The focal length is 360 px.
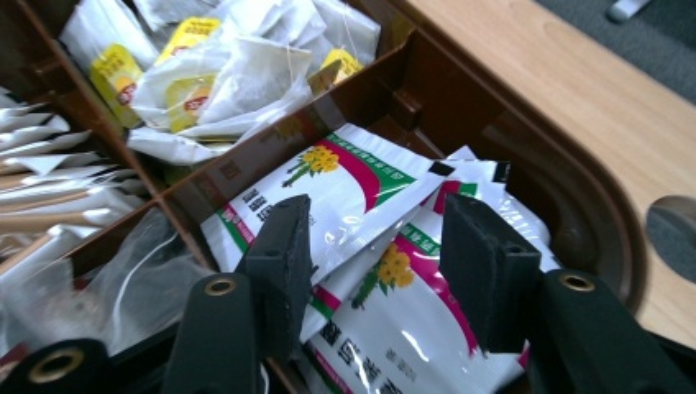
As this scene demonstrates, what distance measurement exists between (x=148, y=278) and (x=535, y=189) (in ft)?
0.493

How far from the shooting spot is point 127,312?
0.338ft

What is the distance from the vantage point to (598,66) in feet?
0.755

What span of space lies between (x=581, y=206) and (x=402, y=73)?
0.096m

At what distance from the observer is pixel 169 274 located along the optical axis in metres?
0.108

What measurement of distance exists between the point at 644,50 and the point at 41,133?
4.964 feet

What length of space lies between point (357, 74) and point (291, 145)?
40 millimetres

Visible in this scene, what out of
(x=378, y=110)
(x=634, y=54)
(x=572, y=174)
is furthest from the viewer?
(x=634, y=54)

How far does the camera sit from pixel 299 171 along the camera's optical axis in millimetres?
146

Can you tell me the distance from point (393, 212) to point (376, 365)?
5.0 cm

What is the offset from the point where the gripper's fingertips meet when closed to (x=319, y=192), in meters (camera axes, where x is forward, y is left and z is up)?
(0.022, 0.019, 0.008)

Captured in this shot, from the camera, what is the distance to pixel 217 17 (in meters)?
0.163

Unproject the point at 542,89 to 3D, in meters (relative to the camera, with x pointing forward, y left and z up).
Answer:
(0.220, -0.121, 0.067)

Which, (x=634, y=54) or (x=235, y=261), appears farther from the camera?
(x=634, y=54)

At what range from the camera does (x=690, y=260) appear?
7.15 inches

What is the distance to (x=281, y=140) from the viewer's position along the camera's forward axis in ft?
0.474

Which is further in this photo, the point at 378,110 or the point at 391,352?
the point at 378,110

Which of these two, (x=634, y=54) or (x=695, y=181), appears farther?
(x=634, y=54)

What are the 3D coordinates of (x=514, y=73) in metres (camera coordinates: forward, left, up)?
(0.224, -0.105, 0.078)

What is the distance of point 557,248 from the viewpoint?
0.153 meters

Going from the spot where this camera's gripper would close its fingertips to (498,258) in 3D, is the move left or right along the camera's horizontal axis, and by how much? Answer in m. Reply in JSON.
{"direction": "right", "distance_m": 0.020}

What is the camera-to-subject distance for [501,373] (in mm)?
105

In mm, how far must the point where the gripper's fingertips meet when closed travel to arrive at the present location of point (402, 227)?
21

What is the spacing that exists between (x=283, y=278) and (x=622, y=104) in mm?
247

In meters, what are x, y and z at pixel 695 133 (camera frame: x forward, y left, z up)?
(0.213, -0.208, 0.038)

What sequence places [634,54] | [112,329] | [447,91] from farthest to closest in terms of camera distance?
[634,54] → [447,91] → [112,329]

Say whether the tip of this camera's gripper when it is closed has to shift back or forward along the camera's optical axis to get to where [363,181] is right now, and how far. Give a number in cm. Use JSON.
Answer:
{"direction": "forward", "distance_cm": 2.2}
